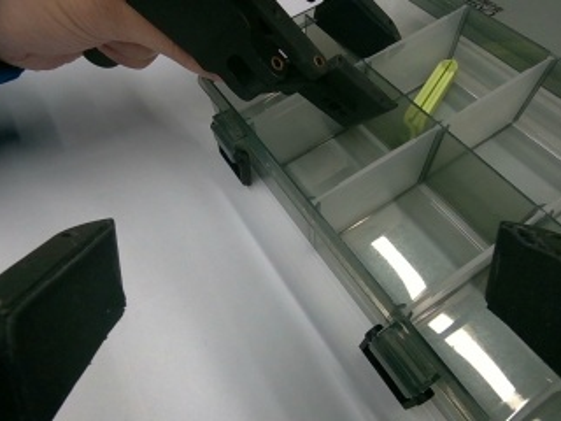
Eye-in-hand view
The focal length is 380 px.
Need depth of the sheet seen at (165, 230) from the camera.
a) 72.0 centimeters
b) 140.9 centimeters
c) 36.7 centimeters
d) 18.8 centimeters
d

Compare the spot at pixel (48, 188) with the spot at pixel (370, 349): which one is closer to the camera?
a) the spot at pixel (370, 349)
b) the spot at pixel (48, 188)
a

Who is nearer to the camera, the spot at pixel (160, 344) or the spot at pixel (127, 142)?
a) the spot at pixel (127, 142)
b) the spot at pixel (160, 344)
b

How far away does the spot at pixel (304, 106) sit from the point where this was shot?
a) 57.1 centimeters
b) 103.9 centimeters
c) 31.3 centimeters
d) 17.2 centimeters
d

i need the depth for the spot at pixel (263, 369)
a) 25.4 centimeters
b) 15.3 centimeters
b

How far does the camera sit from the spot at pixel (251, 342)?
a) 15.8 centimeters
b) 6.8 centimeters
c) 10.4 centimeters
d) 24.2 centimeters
a

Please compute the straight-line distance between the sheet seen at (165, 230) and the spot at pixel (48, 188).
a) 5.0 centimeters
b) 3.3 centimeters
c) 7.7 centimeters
c

